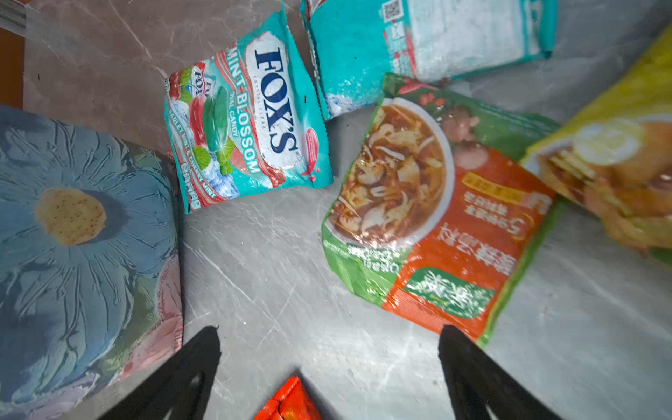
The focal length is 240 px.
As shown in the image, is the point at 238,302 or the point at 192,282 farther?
the point at 192,282

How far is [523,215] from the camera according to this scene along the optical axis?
0.437 ft

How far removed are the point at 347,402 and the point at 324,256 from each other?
4.15 inches

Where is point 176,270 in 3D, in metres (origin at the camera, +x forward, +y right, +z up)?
(0.237, -0.152, -0.063)

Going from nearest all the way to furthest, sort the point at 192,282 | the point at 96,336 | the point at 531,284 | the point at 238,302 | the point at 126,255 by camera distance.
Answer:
1. the point at 531,284
2. the point at 96,336
3. the point at 126,255
4. the point at 238,302
5. the point at 192,282

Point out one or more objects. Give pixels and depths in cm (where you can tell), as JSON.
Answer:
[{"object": "yellow packet", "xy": [610, 163]}, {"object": "green-orange packet", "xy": [436, 218], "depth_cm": 15.0}]

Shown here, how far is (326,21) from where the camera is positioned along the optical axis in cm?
16.8

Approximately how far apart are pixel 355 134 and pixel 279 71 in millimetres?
74

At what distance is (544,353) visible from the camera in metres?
0.137

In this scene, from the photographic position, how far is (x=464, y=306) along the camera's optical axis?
0.480ft

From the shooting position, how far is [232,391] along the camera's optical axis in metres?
0.227

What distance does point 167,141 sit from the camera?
0.917 ft

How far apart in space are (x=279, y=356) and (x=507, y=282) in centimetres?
18.3

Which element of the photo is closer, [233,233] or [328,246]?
[328,246]

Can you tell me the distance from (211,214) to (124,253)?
0.076 metres

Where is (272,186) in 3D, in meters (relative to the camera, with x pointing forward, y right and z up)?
(0.198, -0.046, 0.014)

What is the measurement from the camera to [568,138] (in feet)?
0.363

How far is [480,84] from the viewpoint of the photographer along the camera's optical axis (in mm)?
154
